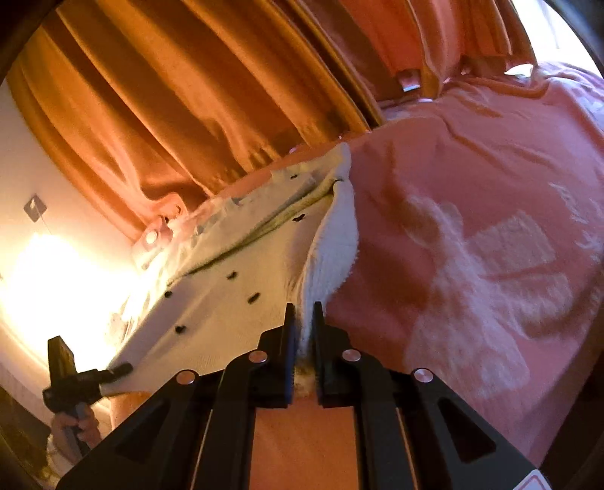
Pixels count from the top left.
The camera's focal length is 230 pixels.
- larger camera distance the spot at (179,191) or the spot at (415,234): the spot at (179,191)
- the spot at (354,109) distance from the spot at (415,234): 40 centimetres
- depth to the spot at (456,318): 18 centimetres
